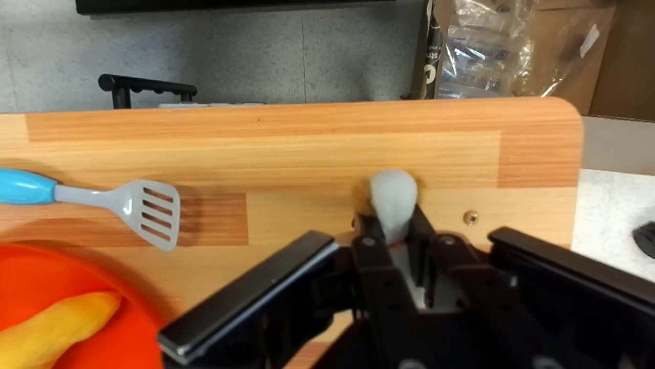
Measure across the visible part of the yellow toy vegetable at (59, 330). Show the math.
Physical size ~ 2.4 cm
Edges: (47, 307), (68, 347)
Size in pixels = sqrt((68 - 47)**2 + (347 - 307)**2) = 45 px
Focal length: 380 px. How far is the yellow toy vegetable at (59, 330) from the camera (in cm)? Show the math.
Depth = focal length * physical size / size in pixels = 380 * 2.4 / 45 = 20.3 cm
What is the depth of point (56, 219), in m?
0.213
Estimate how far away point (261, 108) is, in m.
0.196
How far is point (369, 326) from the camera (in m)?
0.086
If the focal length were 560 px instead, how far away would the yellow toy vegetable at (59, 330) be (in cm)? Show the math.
Depth = focal length * physical size / size in pixels = 560 * 2.4 / 45 = 29.9 cm
